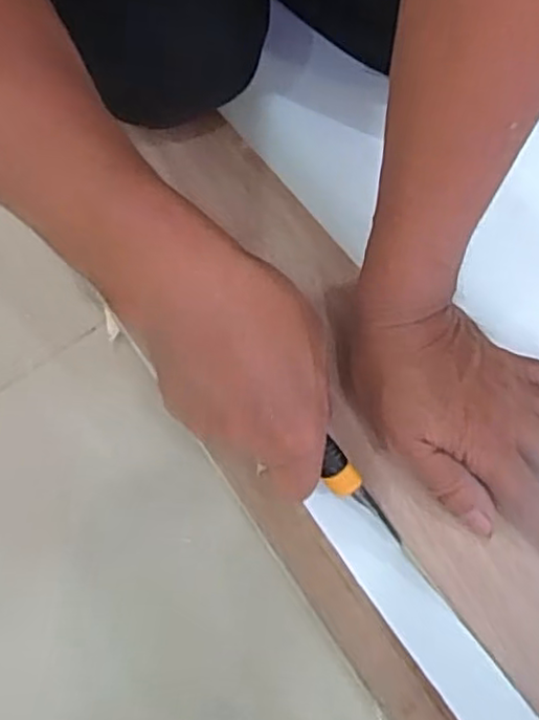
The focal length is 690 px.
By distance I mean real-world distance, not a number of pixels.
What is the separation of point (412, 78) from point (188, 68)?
0.19 meters

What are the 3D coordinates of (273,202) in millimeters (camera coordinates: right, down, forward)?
(3, -104, 440)

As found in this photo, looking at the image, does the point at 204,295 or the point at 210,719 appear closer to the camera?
the point at 204,295

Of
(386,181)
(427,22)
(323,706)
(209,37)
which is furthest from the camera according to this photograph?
(209,37)

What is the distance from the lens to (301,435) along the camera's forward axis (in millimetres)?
322

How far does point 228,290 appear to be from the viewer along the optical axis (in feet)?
0.94

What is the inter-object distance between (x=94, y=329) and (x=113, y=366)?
2.8 centimetres

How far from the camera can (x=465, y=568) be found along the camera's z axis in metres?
0.35

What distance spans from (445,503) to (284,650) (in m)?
0.11

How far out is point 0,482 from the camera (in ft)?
1.40

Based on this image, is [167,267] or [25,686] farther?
[25,686]

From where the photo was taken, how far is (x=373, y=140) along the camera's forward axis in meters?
0.48

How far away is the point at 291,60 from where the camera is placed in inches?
20.64

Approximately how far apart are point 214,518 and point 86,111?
23.5 centimetres

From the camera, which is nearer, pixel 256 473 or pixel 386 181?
pixel 386 181

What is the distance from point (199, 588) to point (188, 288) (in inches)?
7.30

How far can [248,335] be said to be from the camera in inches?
11.66

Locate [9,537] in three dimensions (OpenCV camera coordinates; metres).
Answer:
(-0.144, 0.095, 0.416)

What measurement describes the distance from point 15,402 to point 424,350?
25.1 cm

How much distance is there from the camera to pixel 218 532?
0.40 meters

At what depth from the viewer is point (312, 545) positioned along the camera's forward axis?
0.39 meters

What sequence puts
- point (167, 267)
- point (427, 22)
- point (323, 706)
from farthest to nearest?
1. point (323, 706)
2. point (167, 267)
3. point (427, 22)

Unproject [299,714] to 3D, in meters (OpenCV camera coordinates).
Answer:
(0.016, 0.169, 0.367)
